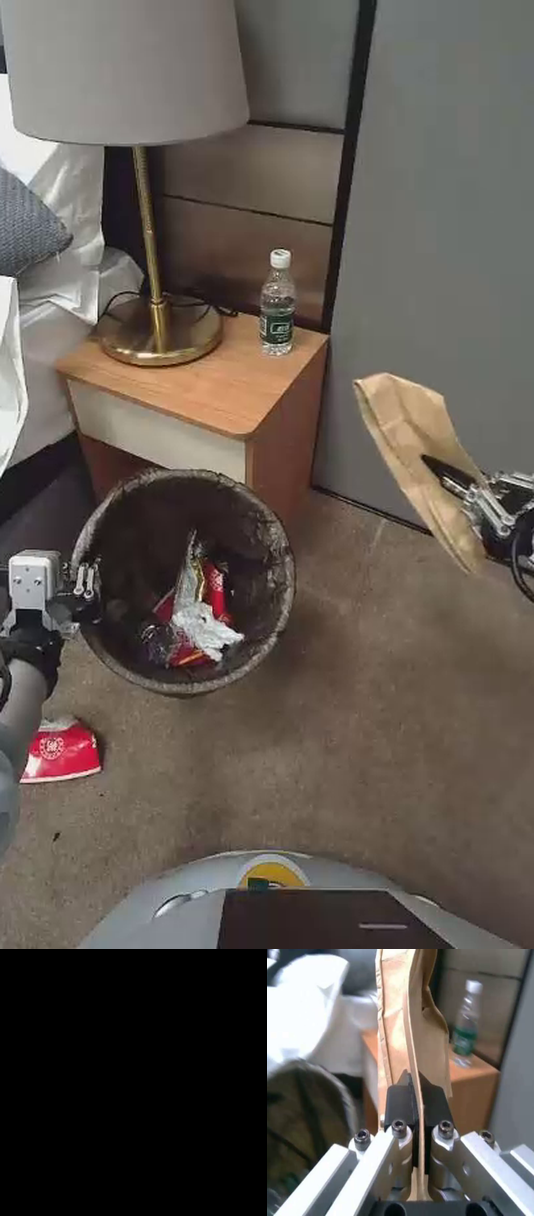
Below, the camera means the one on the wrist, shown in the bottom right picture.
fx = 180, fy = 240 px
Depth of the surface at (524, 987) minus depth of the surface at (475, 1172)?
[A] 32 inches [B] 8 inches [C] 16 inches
[C]
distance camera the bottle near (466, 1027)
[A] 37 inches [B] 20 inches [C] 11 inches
[B]
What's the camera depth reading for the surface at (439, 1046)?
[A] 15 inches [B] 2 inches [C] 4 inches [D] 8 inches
[D]
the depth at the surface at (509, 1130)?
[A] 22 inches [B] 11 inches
[A]
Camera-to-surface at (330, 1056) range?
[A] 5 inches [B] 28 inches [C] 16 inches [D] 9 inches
[B]
